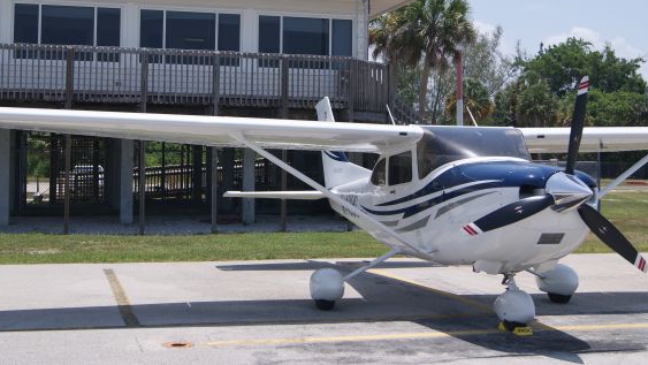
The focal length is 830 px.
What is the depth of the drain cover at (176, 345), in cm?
790.2
